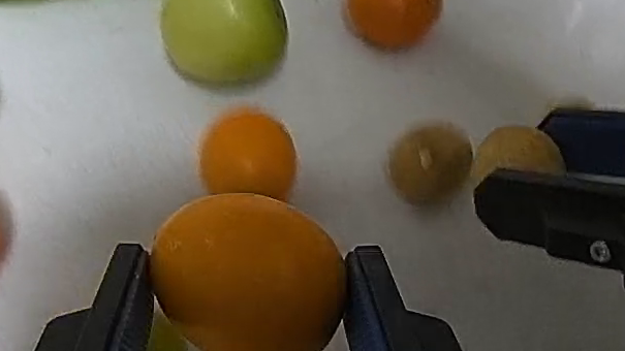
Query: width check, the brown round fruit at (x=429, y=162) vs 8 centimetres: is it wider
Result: Nope
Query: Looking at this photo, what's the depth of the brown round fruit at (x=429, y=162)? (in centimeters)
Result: About 19.9 centimetres
